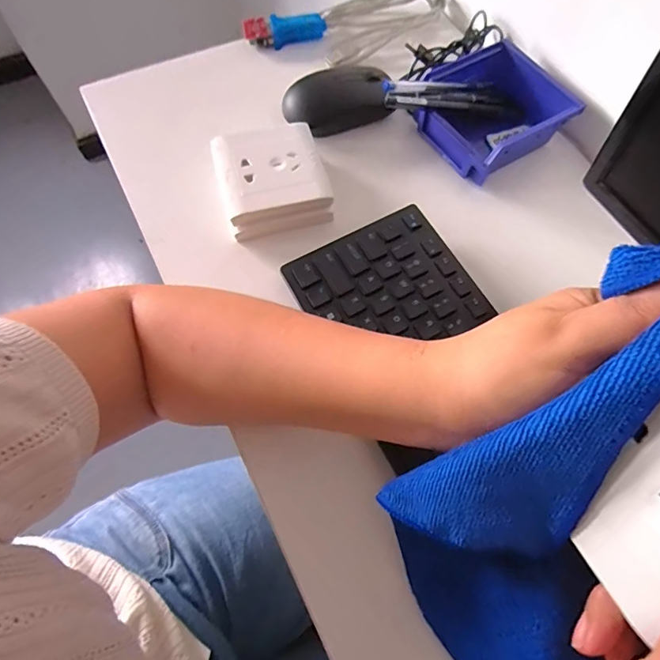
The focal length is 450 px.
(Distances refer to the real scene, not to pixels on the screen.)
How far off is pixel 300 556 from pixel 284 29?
499mm

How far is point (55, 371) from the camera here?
0.714 feet

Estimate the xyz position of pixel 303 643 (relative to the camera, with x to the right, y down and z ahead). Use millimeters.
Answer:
(-27, 322, 467)

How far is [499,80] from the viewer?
428 millimetres

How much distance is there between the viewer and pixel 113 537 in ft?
1.424

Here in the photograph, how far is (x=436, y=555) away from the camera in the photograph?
0.262m

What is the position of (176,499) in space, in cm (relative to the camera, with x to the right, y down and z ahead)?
(-16.0, 17.7, 47.5)

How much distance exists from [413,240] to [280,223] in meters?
0.110

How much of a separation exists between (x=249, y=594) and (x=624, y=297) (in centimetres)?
42.8

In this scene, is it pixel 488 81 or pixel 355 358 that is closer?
pixel 355 358

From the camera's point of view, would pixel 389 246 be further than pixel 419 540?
Yes

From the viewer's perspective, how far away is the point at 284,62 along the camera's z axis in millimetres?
483

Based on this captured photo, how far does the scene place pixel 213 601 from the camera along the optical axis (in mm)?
423

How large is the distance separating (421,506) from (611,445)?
3.60 inches

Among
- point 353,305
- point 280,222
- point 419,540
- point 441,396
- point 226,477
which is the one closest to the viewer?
point 441,396

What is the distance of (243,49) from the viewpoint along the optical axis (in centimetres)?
46.6

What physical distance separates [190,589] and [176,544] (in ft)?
0.136

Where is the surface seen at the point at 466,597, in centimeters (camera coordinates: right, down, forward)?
(7.6, 14.9, 25.3)

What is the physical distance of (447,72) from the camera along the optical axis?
0.409 meters

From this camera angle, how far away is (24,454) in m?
0.199

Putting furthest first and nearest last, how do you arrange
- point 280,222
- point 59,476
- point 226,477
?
point 226,477 > point 280,222 > point 59,476

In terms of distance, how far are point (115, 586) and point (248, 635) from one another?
0.141 metres

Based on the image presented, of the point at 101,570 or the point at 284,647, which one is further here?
the point at 284,647
